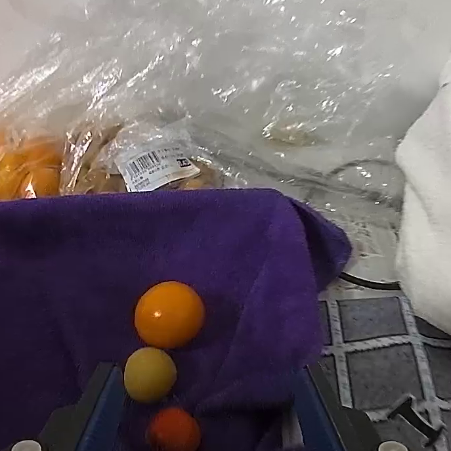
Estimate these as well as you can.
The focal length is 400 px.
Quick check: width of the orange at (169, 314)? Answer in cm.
I'd put it at 3.5 centimetres.

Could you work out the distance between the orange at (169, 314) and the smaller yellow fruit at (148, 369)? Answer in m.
About 0.029 metres apart.

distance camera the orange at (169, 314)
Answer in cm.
About 18.8 centimetres.

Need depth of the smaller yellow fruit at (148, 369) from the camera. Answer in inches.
6.9 inches or so.

